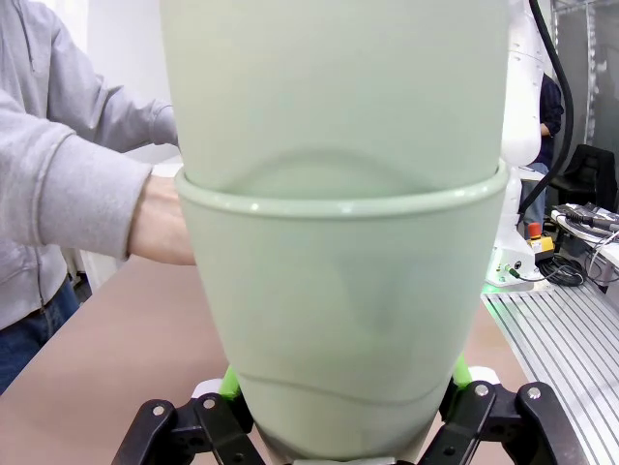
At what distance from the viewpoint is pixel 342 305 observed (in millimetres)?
62

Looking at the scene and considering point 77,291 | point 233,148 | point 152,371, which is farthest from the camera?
point 77,291

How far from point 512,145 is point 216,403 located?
2.302ft

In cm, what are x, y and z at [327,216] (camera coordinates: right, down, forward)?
(0.3, -0.3, 5.4)

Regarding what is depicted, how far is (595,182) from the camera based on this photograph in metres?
2.08

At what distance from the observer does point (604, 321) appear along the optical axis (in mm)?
594

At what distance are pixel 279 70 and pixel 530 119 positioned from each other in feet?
2.42

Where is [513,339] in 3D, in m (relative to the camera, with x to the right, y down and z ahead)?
(0.394, 0.195, 0.583)

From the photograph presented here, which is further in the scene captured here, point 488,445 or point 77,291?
point 77,291

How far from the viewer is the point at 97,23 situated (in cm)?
150.4

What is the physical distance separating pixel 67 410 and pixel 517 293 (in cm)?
89.0

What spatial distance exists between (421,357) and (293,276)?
3.6 centimetres

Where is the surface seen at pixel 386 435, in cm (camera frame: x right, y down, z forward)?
(2.1, 5.4, 8.5)

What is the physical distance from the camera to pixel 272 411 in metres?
0.09

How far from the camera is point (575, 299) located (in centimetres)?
69.1

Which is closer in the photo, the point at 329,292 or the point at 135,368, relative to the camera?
the point at 329,292

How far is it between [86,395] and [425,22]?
41.5 cm

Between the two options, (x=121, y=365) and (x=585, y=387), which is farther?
(x=585, y=387)

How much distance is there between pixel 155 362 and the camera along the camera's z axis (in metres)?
0.36

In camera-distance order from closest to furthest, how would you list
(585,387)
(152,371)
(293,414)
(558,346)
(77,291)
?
(293,414)
(152,371)
(585,387)
(558,346)
(77,291)

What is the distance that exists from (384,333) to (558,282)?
37.87 inches

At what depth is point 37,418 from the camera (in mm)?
252

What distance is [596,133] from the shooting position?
252.6 centimetres
